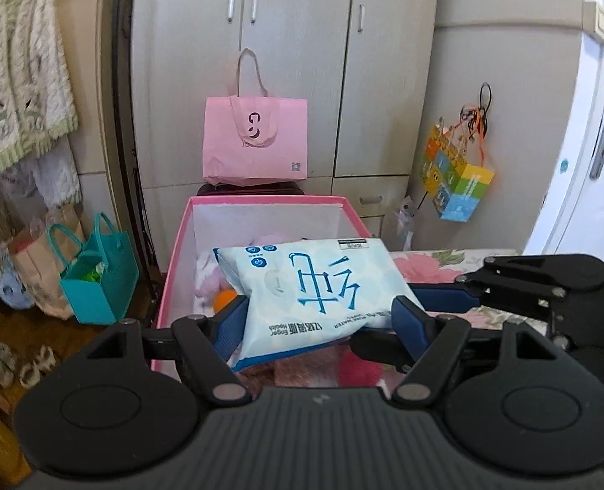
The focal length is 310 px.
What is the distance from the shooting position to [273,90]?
92.1 cm

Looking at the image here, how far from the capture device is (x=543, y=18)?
0.446m

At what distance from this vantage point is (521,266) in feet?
0.501

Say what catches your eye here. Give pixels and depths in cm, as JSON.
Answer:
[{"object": "open pink box", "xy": [181, 246], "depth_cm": 31.2}, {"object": "teal bag", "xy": [97, 280], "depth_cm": 83.1}, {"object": "wardrobe", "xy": [299, 52], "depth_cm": 86.8}, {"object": "light blue tissue pack", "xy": [316, 292], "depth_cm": 15.5}, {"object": "floral bed", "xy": [442, 263], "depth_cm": 48.7}, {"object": "pink tote bag", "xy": [255, 141], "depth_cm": 88.5}]

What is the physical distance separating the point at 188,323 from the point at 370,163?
1.153 meters

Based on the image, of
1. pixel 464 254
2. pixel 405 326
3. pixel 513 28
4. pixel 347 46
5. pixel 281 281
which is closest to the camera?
pixel 405 326

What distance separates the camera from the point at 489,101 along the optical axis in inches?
29.19

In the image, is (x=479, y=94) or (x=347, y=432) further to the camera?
(x=479, y=94)

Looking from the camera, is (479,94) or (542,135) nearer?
(542,135)

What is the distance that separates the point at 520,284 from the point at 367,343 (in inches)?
3.52

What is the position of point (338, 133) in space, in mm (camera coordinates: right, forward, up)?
(126, 1061, 395)

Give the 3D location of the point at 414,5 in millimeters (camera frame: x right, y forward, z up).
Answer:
(390, 825, 851)

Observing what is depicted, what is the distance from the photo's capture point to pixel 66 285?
30.10 inches

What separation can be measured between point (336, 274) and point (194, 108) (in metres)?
0.923

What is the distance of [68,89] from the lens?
720mm

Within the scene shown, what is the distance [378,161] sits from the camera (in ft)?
3.822

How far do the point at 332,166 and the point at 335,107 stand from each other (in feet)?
0.740

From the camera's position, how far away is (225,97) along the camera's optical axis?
853 mm
